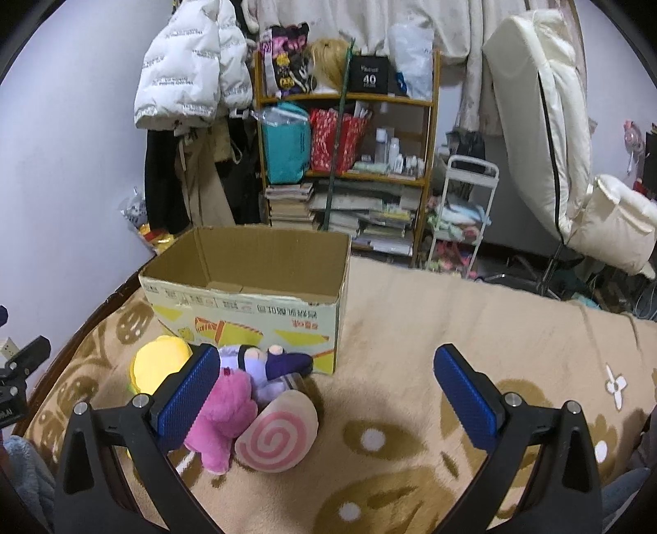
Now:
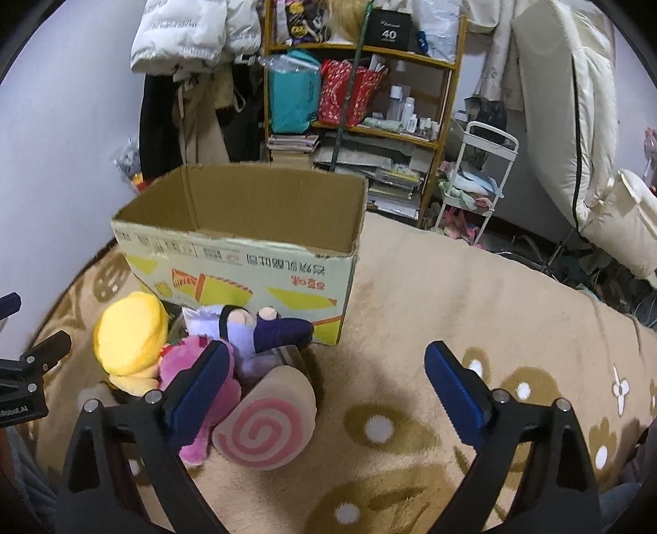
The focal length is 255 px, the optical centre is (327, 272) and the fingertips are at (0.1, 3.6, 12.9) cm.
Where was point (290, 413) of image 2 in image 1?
[296, 423]
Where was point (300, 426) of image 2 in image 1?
[305, 435]
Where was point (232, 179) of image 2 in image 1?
[238, 239]
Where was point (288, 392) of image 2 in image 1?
[295, 408]
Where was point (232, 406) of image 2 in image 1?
[251, 420]
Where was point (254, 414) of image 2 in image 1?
[268, 424]
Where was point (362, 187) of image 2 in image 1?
[347, 242]
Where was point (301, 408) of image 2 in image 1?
[305, 420]
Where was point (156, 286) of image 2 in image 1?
[180, 331]
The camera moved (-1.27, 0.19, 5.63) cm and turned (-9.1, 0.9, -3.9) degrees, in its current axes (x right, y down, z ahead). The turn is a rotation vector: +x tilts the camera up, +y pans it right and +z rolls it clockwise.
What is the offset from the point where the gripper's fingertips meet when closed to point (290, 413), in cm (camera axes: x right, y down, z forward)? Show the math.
In image 1: (296, 423)
Lens distortion: too large to triangulate
Depth by eye ~ 14.1 cm
Right of the camera ~ -2.3 cm
Down from the camera ~ 8.8 cm
From the fingertips = (right, down, depth) - fingertips = (-2.3, 8.8, 14.1) - (0.1, 3.6, 12.9) = (-2.4, 5.2, 1.2) cm
Is that point where the fingertips would close? no
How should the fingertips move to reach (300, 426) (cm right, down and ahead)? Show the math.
In image 1: (305, 435)
Lens distortion: too large to triangulate
Depth by eye ~ 14.0 cm
Right of the camera ~ -1.7 cm
Down from the camera ~ 9.8 cm
From the fingertips = (right, down, depth) - fingertips = (-1.7, 9.8, 14.0) - (0.1, 3.6, 12.9) = (-1.8, 6.2, 1.1) cm
Is that point where the fingertips would close? no
